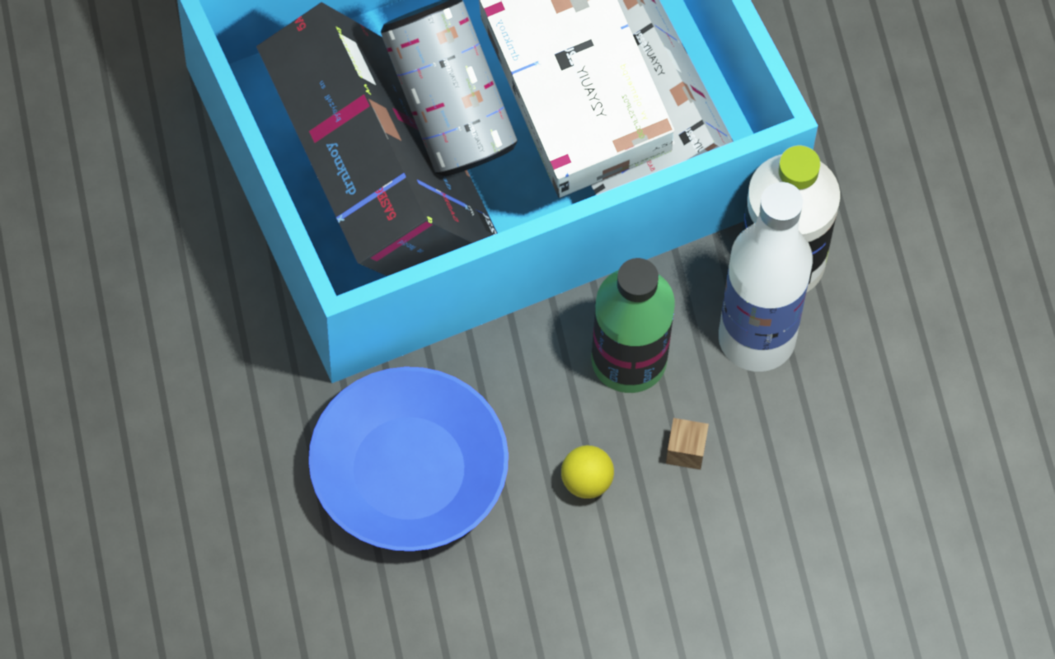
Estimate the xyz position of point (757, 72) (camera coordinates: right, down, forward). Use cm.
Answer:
(17.6, -19.8, 277.4)

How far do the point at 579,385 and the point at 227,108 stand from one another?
341mm

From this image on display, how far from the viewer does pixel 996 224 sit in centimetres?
282.3

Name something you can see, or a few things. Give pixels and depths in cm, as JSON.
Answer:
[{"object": "block", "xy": [686, 443], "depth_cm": 271.1}, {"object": "ball", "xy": [587, 471], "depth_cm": 268.8}]

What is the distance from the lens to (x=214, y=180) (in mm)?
2826

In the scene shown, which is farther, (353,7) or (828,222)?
(353,7)

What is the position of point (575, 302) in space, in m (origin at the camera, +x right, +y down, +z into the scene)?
(0.037, -0.021, 2.788)

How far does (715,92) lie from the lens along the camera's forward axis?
2.864 meters

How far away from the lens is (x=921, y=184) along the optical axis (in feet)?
9.306

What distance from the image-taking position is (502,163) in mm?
2834

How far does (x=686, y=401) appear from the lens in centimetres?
275.5

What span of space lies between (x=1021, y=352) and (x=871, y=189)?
0.178 metres

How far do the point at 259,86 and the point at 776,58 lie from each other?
41.7 centimetres

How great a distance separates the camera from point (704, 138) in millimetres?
2734

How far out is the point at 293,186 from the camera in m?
2.822

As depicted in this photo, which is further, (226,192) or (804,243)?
(226,192)

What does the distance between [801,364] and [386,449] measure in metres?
0.325
